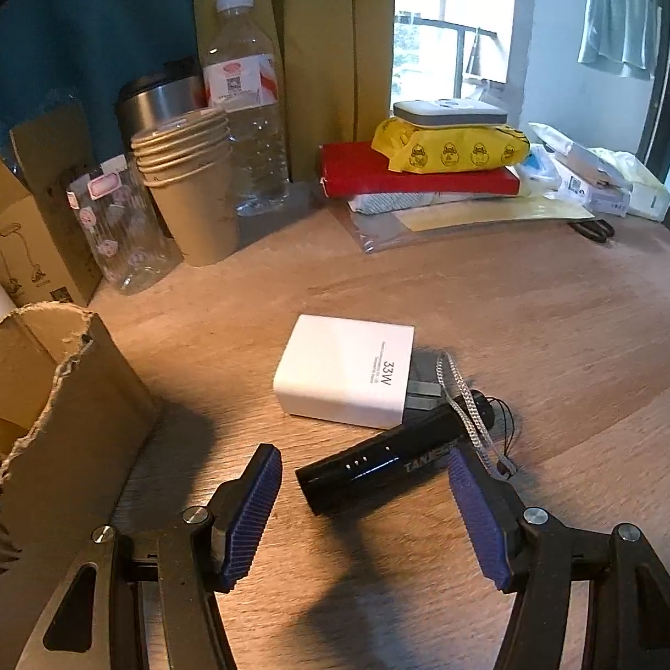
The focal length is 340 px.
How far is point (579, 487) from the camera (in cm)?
12.9
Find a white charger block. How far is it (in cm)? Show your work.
Pixel: (343, 370)
Endpoints: (280, 361), (407, 379)
Span in pixels = √((407 - 280)² + (379 - 361)²) = 128 px
Actual span ≈ 5.5 cm
Depth = focal length × actual span / span in pixels = 340 × 5.5 / 128 = 14.6 cm
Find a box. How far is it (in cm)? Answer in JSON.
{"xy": [609, 199], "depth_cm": 27.9}
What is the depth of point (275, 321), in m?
0.202
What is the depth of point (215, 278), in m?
0.234
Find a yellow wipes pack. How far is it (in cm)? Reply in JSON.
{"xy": [416, 150], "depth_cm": 23.4}
